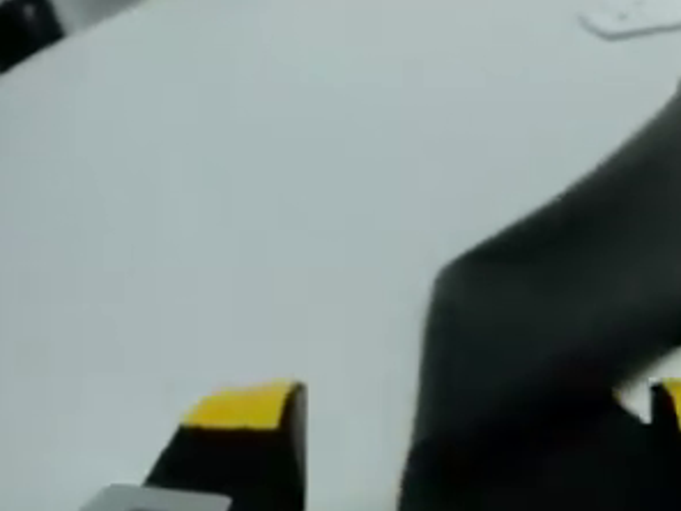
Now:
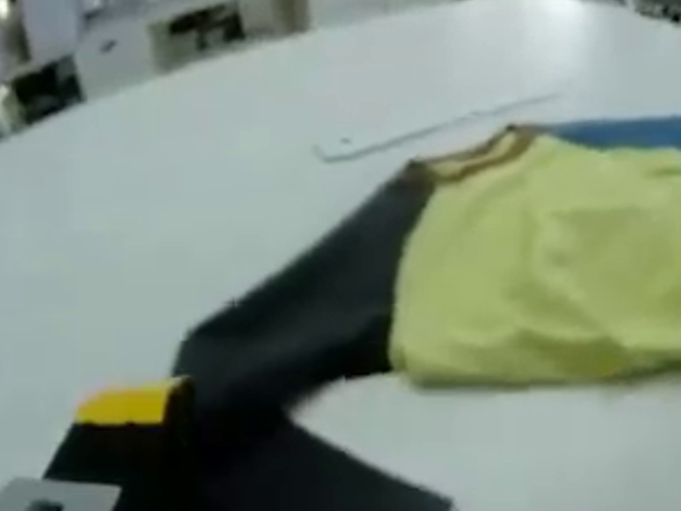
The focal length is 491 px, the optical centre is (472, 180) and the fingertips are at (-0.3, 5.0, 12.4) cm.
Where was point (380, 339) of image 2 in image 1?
out of view
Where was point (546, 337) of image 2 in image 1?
out of view
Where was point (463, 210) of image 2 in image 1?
out of view
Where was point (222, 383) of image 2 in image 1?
[528, 330]
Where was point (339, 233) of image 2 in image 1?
[655, 133]
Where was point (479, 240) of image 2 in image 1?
out of view
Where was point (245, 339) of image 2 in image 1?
[546, 270]
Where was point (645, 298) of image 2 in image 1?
out of view
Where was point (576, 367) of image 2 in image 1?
out of view
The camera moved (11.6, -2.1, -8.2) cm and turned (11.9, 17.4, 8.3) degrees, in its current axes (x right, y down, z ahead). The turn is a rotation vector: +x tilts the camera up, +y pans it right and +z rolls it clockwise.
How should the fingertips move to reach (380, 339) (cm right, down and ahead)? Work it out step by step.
In image 1: out of view, so can't triangulate
Depth ≈ 26.8 cm
Right of the camera ≈ -5.3 cm
Down from the camera ≈ 9.1 cm
Offset = (right, down, depth) − fingertips = (-5.3, 9.1, 26.8) − (-0.3, 5.0, 12.4) = (-5.0, 4.1, 14.4) cm
Between the fingers? no
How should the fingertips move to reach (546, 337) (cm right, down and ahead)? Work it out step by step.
In image 1: out of view, so can't triangulate
Depth ≈ 25.9 cm
Right of the camera ≈ 4.1 cm
Down from the camera ≈ 8.6 cm
Offset = (right, down, depth) − fingertips = (4.1, 8.6, 25.9) − (-0.3, 5.0, 12.4) = (4.4, 3.6, 13.5) cm
Between the fingers? no
